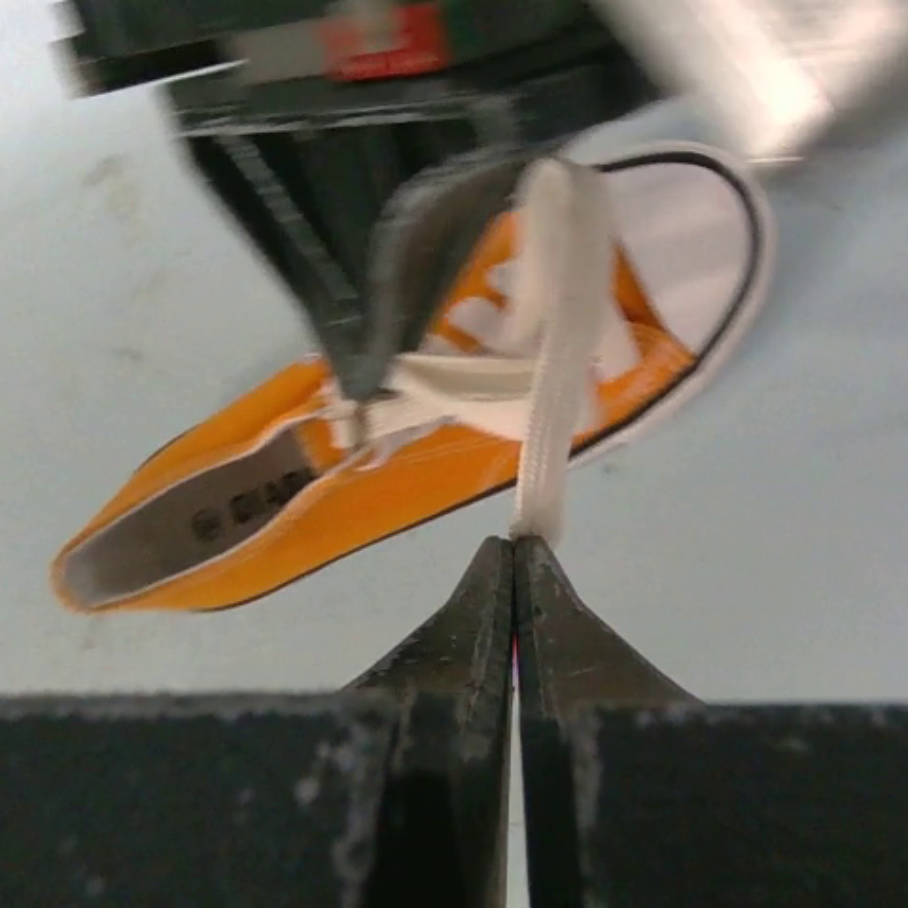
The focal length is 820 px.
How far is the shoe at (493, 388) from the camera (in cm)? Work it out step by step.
Real size ≈ 22.7 cm
Opposite edges: (204, 610), (758, 186)
Apparent size = √((758 − 204)² + (610 − 186)²) = 698 px
Distance from the camera = focal length × real size / apparent size = 820 × 22.7 / 698 = 26.7 cm
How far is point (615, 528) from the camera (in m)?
0.300
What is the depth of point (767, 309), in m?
0.288
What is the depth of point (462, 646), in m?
0.093
